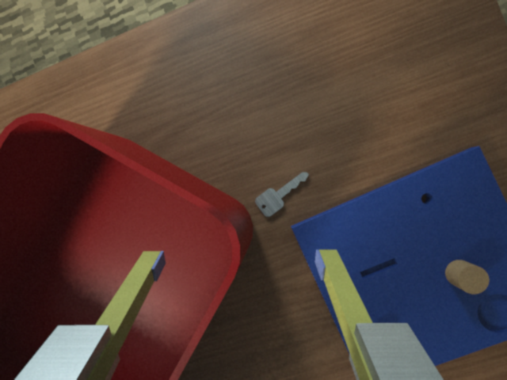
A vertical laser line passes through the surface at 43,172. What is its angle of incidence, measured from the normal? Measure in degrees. 90
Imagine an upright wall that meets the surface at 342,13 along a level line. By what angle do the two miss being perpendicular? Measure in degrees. 0
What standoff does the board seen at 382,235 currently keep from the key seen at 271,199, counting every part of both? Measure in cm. 2
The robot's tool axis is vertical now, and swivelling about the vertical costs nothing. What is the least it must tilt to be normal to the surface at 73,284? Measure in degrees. 0
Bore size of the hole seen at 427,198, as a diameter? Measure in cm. 1
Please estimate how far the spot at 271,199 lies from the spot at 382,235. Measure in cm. 10
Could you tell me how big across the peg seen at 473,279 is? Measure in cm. 2
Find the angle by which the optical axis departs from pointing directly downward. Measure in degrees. 6
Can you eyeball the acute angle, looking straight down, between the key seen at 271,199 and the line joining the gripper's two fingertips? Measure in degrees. 37
